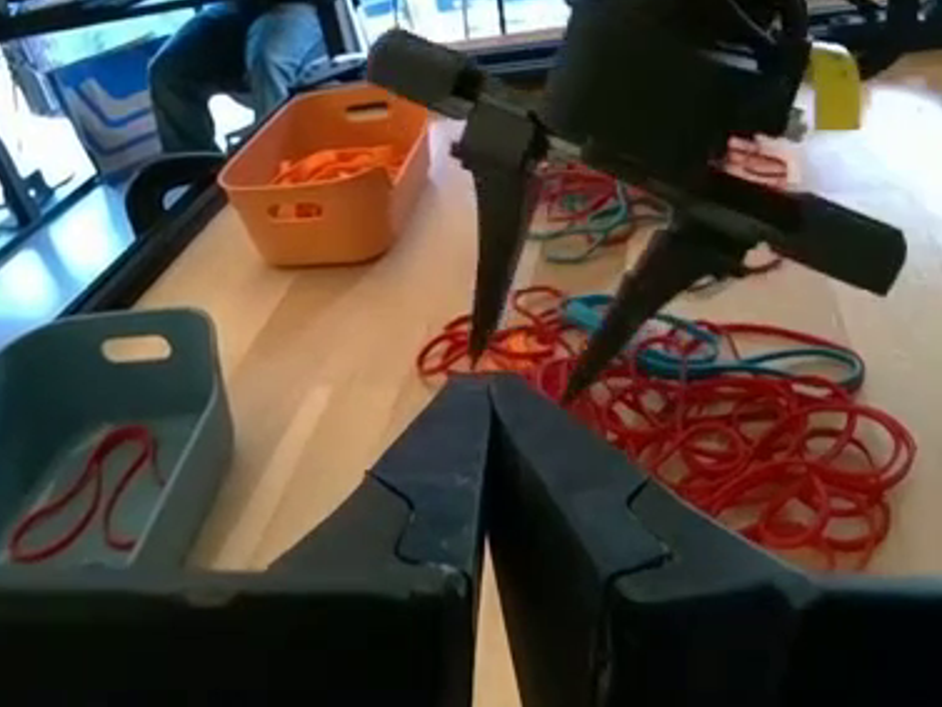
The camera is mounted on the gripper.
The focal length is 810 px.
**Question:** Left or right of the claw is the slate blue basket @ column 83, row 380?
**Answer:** left

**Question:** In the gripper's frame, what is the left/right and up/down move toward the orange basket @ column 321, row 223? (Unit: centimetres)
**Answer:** left by 6.4 cm / down by 7.7 cm

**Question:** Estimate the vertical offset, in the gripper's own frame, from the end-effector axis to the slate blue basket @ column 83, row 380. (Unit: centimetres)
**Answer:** down by 12.0 cm

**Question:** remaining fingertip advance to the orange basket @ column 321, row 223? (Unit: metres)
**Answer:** 0.342 m

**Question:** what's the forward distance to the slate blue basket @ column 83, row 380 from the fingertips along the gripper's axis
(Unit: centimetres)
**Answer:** 23.4 cm

